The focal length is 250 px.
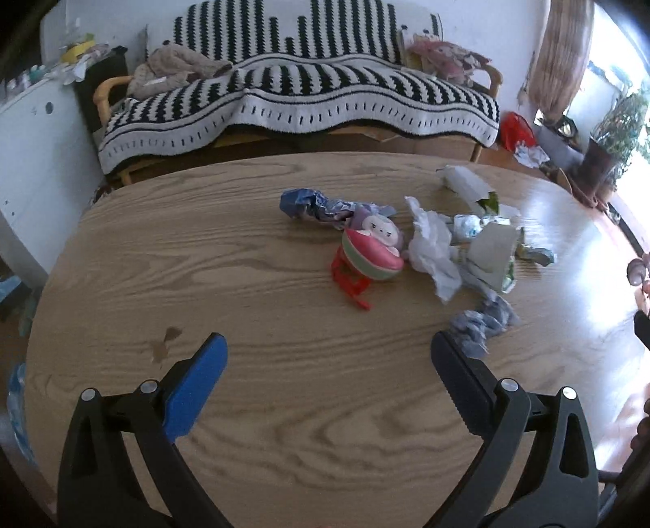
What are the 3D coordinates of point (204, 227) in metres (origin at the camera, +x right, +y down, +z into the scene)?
(-0.144, -0.043, 0.271)

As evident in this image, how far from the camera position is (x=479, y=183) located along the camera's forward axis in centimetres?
25.5

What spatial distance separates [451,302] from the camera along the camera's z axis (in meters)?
0.23

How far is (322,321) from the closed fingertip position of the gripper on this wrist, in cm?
8.1

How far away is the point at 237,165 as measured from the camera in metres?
0.35

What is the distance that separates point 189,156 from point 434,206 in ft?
2.58

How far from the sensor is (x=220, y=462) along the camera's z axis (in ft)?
0.43

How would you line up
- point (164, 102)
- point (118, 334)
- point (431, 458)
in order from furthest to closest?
point (164, 102), point (118, 334), point (431, 458)

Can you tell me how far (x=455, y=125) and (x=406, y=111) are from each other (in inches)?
9.64

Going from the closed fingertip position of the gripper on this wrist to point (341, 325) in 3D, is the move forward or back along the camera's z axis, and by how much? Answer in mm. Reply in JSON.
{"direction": "forward", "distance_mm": 78}

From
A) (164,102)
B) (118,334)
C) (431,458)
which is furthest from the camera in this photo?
(164,102)

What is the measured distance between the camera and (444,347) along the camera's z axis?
9.4cm

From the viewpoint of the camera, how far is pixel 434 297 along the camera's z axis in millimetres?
227

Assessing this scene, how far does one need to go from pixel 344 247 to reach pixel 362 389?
12.0 cm

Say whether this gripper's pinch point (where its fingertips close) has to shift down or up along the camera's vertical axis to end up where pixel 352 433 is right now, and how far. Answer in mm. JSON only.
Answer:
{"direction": "down", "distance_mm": 91}

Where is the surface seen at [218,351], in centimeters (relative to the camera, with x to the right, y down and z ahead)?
(-4.8, 3.9, 9.9)

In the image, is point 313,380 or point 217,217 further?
point 217,217

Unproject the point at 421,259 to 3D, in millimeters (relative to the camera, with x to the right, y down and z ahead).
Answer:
(88, -4, 219)

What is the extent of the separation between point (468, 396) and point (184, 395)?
9.9 centimetres

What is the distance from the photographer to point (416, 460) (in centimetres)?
13.9

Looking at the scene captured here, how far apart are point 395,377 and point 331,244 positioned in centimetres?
14.6

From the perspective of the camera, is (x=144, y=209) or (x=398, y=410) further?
(x=144, y=209)

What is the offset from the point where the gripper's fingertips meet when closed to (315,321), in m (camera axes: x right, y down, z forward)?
(-0.009, 0.014, 0.079)

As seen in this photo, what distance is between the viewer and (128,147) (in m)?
0.59

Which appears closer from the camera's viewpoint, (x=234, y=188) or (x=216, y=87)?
(x=234, y=188)

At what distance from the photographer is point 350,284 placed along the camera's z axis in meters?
0.22

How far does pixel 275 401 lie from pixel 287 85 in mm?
814
